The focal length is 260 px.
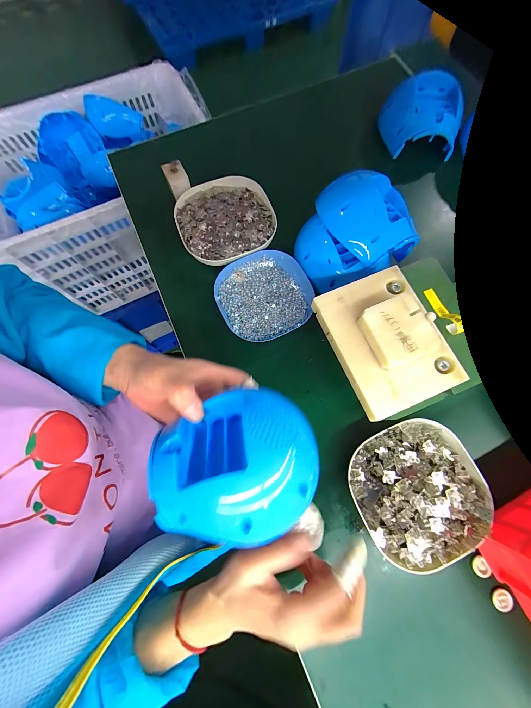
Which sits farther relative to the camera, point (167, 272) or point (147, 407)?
point (167, 272)

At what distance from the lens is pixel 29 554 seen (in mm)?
179

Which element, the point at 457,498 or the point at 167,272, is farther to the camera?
the point at 167,272

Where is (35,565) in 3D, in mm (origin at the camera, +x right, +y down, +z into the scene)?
(-159, 146, 179)

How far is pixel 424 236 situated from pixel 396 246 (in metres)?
0.260

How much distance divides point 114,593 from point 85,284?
66.5 cm

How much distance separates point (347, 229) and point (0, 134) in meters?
0.800

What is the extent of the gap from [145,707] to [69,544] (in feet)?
0.511

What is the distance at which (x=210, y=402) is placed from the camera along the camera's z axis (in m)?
0.236

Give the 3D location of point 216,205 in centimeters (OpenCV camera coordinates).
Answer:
(-7.2, -22.0, 38.6)

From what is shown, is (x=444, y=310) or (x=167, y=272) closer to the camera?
(x=444, y=310)

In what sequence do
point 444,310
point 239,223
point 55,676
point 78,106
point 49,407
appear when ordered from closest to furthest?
point 55,676 < point 49,407 < point 444,310 < point 239,223 < point 78,106

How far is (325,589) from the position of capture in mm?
214

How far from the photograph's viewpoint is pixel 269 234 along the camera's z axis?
0.377 m

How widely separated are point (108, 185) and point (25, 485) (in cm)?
66.6

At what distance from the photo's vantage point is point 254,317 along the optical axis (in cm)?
36.5

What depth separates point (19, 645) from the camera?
158 millimetres

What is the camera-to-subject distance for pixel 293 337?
349 mm

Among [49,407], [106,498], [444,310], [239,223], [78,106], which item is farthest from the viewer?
[78,106]

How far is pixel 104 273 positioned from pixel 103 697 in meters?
0.703

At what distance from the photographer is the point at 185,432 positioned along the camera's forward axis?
0.226 meters

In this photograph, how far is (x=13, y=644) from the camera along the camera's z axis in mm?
156

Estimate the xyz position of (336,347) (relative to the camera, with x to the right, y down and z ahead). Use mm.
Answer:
(78, -8, 288)
